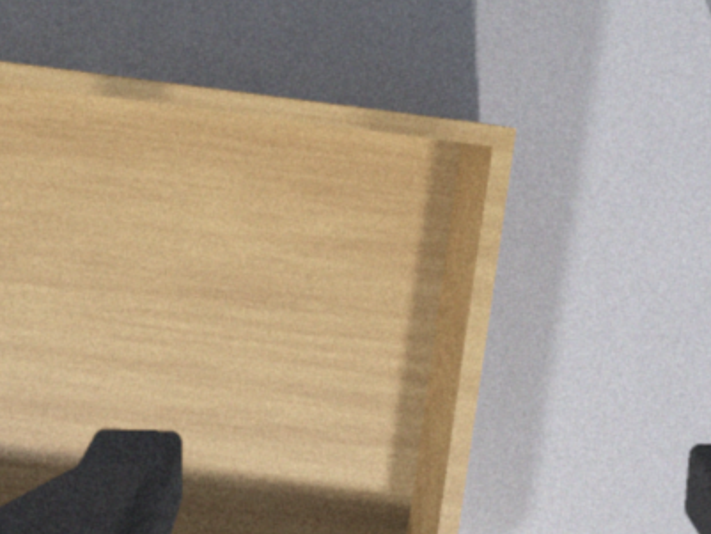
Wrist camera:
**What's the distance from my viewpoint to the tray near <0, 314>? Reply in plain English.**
About 21.1 cm.

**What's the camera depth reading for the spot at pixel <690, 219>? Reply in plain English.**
Approximately 21.7 cm.

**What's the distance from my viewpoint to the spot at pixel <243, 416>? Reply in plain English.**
Approximately 21.6 cm.

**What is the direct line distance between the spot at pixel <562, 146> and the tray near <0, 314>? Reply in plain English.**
I get 10.3 cm.

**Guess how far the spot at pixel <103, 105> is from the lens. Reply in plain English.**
About 20.7 cm from the camera.

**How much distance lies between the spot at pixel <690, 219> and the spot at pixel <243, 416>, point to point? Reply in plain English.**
I get 8.6 cm.

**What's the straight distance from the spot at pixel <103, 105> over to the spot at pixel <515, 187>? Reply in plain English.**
Around 7.3 cm, point to point.

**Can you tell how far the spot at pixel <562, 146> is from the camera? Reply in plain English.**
Estimated at 21.4 cm.

